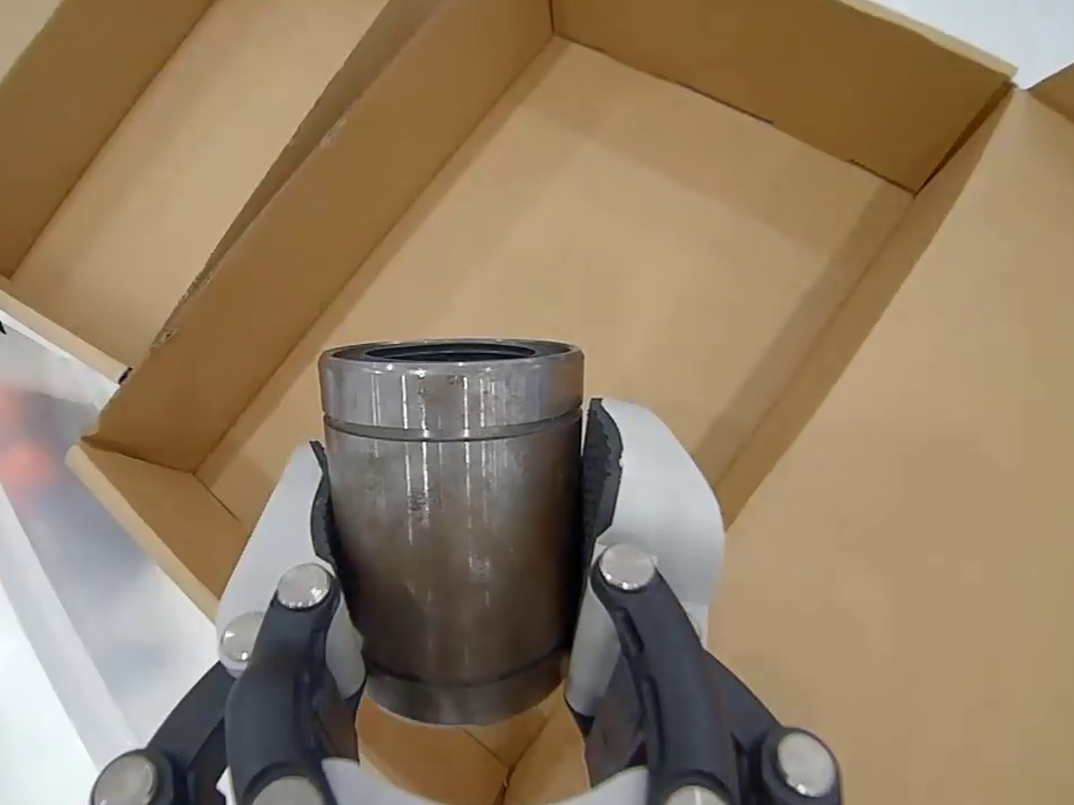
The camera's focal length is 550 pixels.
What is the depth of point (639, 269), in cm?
25.4
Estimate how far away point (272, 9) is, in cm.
34.5
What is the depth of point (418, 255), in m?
0.28
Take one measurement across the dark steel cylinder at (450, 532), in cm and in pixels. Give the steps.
Real size ≈ 4.6 cm
Endpoints: (335, 532), (579, 532)
Size in pixels = 579 − 335 = 244 px
